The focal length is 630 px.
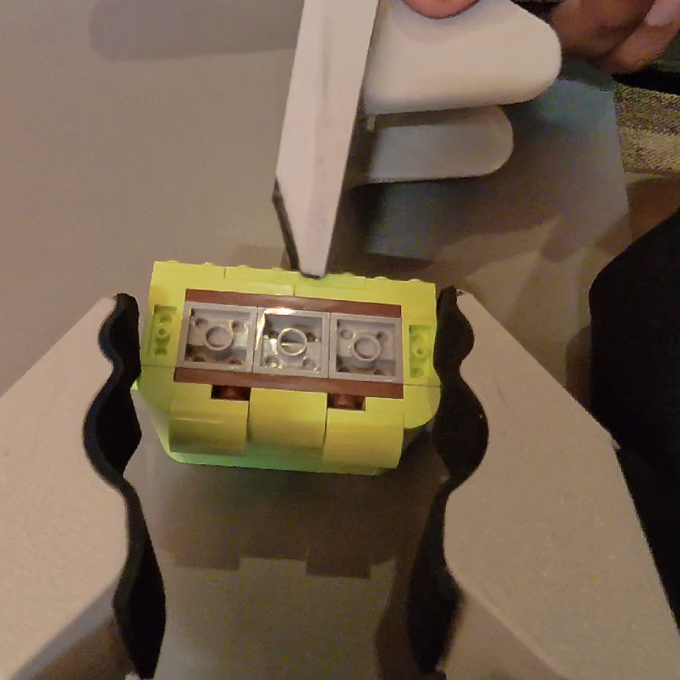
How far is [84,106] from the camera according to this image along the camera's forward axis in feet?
0.685

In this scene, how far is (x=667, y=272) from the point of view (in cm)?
17.9

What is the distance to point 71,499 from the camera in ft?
0.260

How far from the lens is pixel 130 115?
210 mm

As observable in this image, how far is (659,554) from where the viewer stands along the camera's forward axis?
78 mm

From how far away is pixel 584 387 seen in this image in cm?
18.7

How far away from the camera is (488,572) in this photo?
0.241 ft

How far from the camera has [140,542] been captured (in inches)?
2.94

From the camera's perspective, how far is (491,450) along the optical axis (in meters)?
0.092
